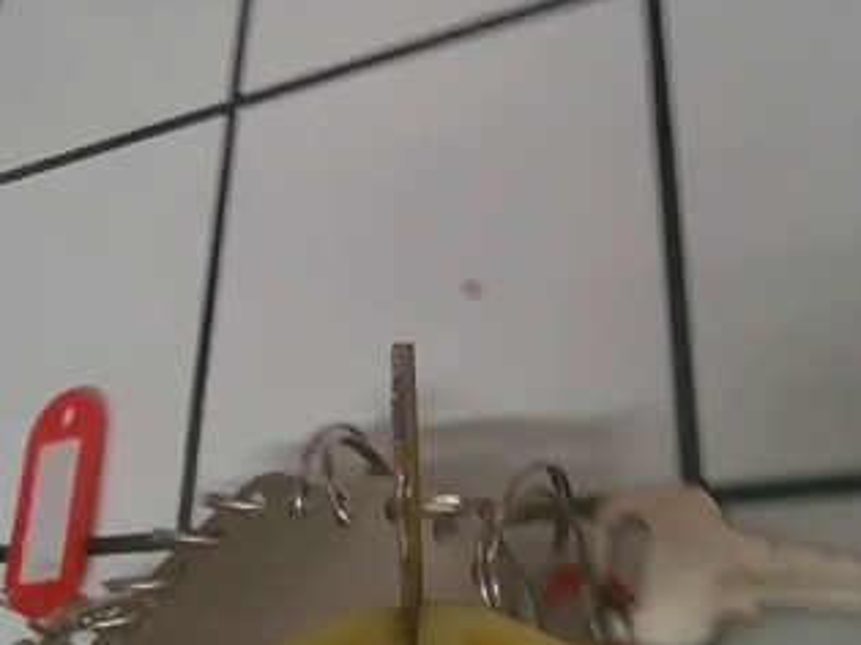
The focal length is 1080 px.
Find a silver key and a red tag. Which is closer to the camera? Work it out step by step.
Silver key: at (802, 575), depth: about 15.0 cm
Red tag: at (56, 498), depth: about 23.0 cm
Compare the depths: 15.0 < 23.0
Closer: silver key
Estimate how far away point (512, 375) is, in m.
0.186
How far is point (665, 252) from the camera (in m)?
0.180
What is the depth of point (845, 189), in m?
0.168
